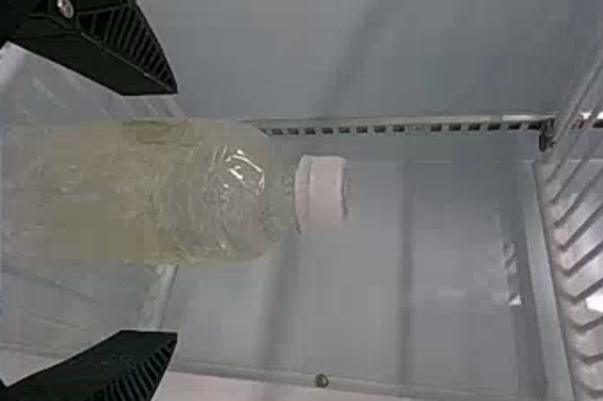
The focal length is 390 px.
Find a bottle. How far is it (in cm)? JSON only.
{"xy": [165, 190], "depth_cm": 13.6}
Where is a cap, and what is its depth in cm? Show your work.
Position in the image: (320, 172)
Edges: (319, 156), (321, 223)
Size in pixels = √((321 - 319)² + (223 - 156)²) = 67 px
Real size ≈ 2.6 cm
Distance = focal length · real size / size in pixels = 390 · 2.6 / 67 = 15.1 cm
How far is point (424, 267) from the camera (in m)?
0.287
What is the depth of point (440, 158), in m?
0.316
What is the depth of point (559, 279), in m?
0.236
